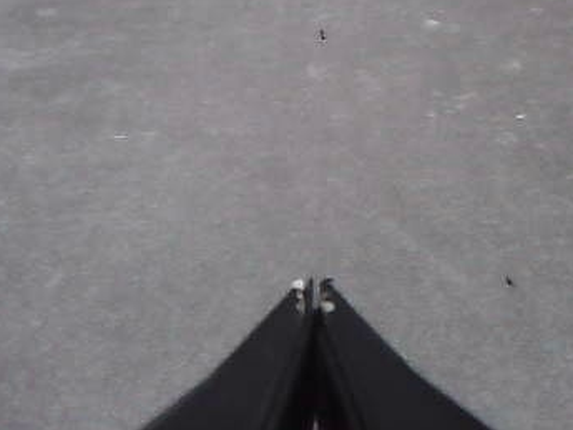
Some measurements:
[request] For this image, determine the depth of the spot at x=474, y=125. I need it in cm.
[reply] 40.4 cm
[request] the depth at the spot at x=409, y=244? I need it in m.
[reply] 0.329 m
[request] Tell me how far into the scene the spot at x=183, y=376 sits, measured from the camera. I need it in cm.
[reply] 28.2 cm
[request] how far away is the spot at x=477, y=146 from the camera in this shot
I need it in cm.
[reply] 38.7 cm
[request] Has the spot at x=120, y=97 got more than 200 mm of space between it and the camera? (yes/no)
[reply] yes
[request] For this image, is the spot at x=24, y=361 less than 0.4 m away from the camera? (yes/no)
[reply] yes
